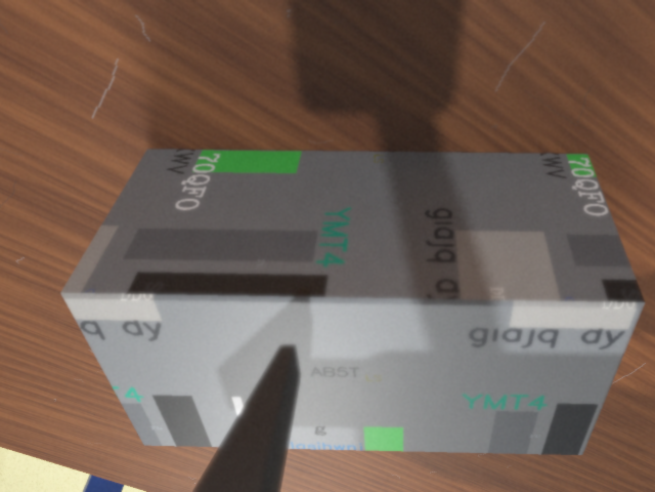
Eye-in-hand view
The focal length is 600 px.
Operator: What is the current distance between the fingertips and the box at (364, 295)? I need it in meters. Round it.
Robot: The fingertips are 0.04m from the box at (364, 295).
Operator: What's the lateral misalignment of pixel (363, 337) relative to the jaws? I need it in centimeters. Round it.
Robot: For pixel (363, 337): 4cm to the left.
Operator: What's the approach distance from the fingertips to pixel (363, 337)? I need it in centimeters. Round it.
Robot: About 2cm.
